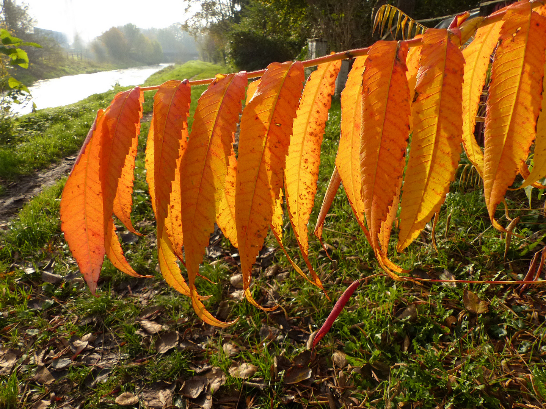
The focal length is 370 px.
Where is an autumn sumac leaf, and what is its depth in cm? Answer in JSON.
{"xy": [208, 172], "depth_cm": 17.4}
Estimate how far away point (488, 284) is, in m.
0.21
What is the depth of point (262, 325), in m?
0.22
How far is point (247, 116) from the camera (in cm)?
17.4
